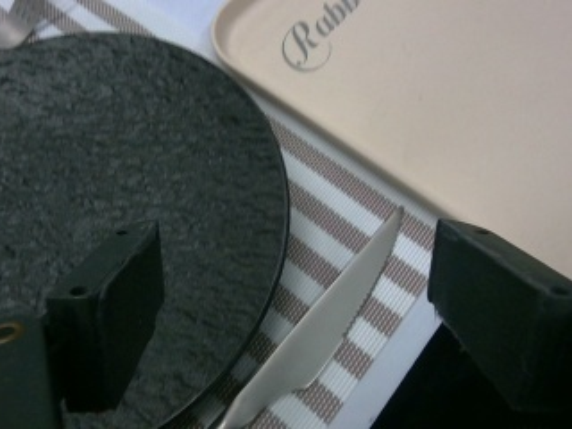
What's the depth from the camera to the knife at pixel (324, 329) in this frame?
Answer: 17.8 centimetres.
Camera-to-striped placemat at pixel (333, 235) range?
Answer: 19.4 centimetres.
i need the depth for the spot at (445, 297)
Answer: 9.2 centimetres.
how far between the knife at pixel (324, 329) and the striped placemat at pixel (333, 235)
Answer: 4.6 centimetres.
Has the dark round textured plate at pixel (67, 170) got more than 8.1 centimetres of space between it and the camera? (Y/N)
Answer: Y.
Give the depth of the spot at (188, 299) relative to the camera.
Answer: 16.5 centimetres.
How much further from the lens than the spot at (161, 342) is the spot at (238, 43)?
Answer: 7.2 centimetres.
